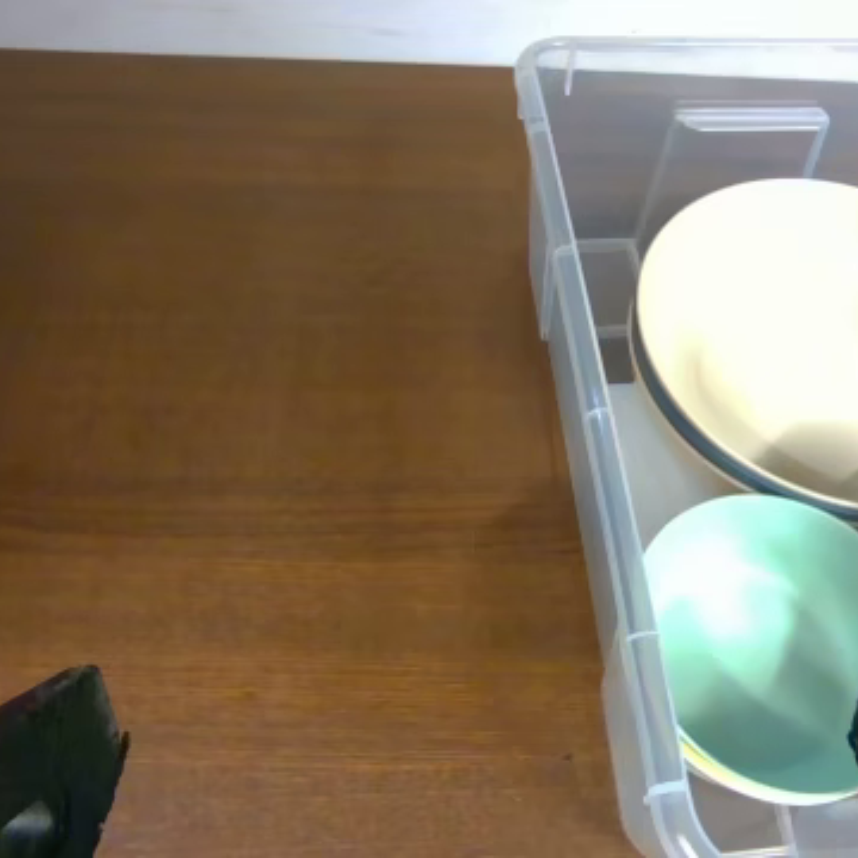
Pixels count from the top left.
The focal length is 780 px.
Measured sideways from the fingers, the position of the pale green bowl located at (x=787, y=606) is 13.4 cm to the right.
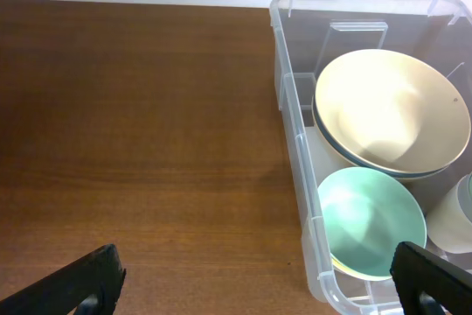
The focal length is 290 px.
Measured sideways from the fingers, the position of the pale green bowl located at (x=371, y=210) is 13.7 cm to the right.
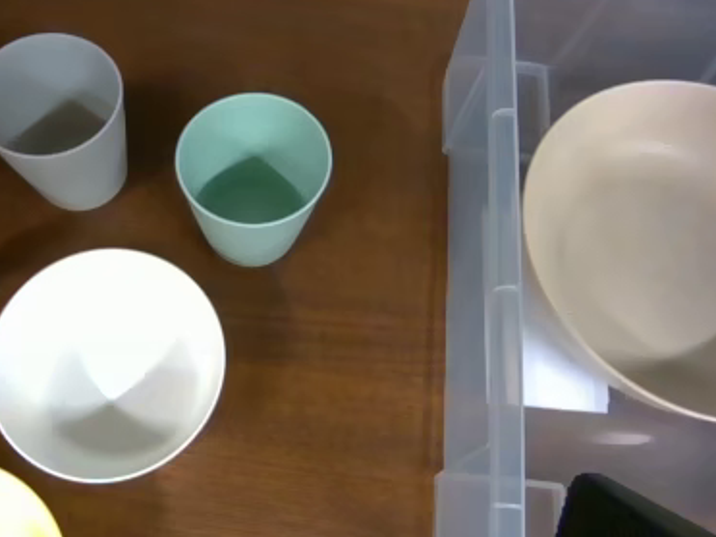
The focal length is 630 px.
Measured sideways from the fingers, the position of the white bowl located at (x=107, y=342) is 9.4 cm to the left.
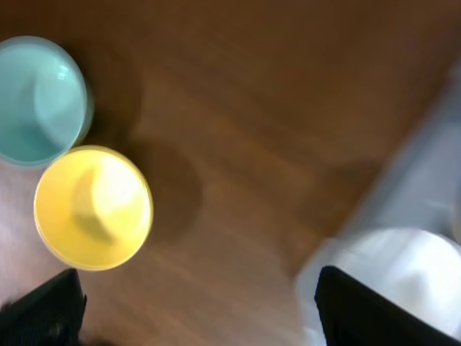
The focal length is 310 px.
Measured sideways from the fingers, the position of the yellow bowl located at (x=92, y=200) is 12.4 cm to the left.
